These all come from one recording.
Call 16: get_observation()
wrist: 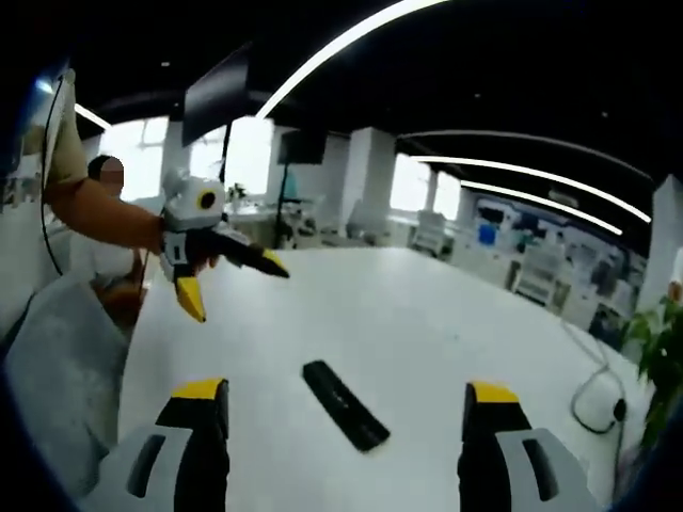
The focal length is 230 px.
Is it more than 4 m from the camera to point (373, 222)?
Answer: No
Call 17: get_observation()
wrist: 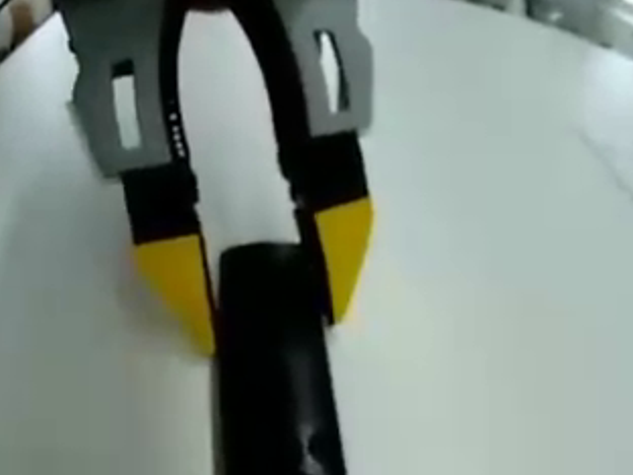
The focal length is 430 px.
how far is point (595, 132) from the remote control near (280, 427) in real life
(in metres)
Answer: ~0.40 m
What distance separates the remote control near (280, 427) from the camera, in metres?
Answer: ~0.11 m
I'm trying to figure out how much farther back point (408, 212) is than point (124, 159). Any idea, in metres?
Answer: ~0.11 m
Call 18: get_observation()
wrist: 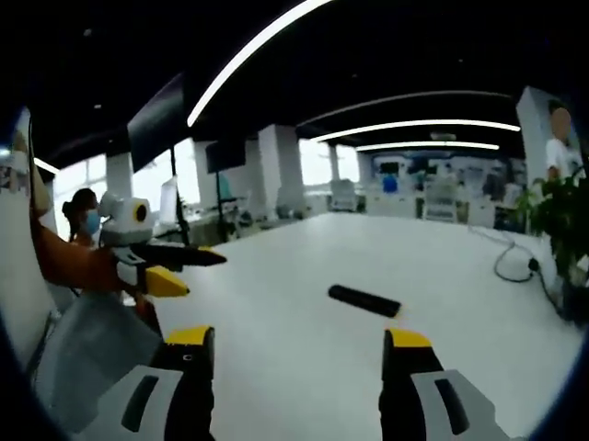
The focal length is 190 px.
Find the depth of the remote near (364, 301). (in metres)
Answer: ~0.33 m
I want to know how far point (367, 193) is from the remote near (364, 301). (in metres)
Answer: ~2.89 m
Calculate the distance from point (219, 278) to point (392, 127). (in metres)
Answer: ~4.95 m
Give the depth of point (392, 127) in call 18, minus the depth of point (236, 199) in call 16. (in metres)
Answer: 1.39 m
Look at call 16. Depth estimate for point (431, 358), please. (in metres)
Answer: ~0.35 m
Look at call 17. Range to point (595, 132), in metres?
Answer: ~0.35 m
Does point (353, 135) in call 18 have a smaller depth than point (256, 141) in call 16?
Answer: No
